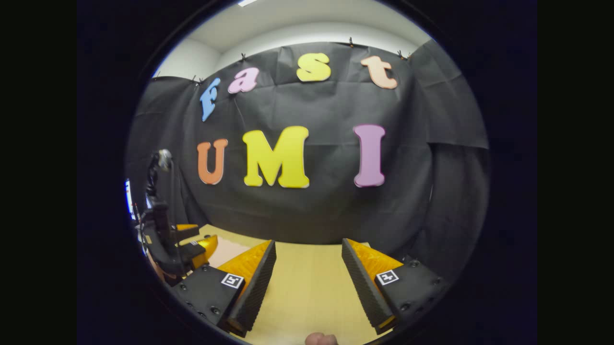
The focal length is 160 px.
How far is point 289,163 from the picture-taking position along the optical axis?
72.7cm

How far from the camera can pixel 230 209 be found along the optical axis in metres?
0.862

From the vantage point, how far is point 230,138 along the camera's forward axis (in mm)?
775

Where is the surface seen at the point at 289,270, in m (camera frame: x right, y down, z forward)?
(-0.074, 0.432, 0.626)

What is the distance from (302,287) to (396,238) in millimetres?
582

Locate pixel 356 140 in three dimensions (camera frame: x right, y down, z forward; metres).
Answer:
(0.227, -0.237, 0.656)

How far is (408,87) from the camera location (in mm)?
557

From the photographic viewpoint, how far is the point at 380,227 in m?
0.735

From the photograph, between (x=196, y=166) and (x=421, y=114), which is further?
(x=196, y=166)

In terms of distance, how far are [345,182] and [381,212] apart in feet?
0.847

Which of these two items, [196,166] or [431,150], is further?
[196,166]

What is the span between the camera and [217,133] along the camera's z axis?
789 millimetres

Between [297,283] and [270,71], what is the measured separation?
120.3cm

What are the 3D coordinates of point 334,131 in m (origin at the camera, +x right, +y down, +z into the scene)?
(0.130, -0.286, 0.662)

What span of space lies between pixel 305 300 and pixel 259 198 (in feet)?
1.969

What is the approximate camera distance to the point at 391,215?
711 millimetres

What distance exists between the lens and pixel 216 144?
2.603ft

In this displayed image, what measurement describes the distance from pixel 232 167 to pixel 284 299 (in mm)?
780

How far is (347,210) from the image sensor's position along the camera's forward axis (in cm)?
73.9

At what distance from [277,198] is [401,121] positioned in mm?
761
